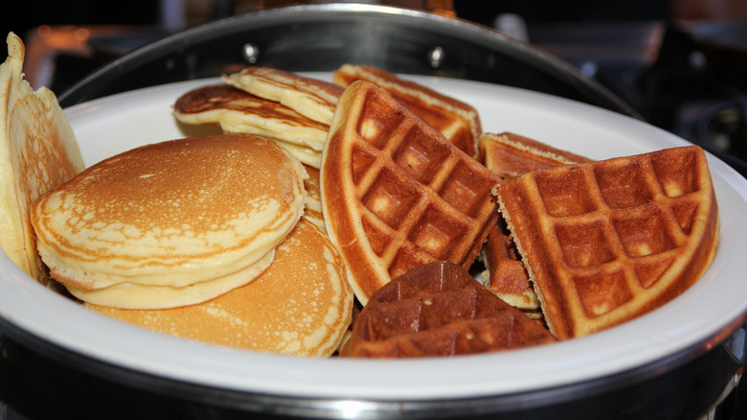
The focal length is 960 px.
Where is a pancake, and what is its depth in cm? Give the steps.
Pixel: (169, 213)
Edge pixels: (37, 245), (305, 176)
Size in pixels = √((305 - 37)² + (245 - 176)²) = 277 px
Physical size ≈ 10.7 cm
Depth = focal length × physical size / size in pixels = 960 × 10.7 / 277 = 37.1 cm
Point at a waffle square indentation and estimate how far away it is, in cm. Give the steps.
Pixel: (644, 233)
Edge pixels: (614, 223), (676, 244)
Size in pixels = √((676 - 614)² + (244 - 223)²) = 65 px
Physical size ≈ 2.7 cm
Depth = focal length × physical size / size in pixels = 960 × 2.7 / 65 = 39.9 cm
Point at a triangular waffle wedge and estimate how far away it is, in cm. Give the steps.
Pixel: (399, 192)
Edge pixels: (342, 96), (464, 267)
Size in pixels = √((464 - 342)² + (267 - 96)²) = 210 px
Physical size ≈ 9.3 cm
Depth = focal length × physical size / size in pixels = 960 × 9.3 / 210 = 42.5 cm
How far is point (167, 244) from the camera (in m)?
0.356
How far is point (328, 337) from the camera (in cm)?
37.7
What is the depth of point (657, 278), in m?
0.364
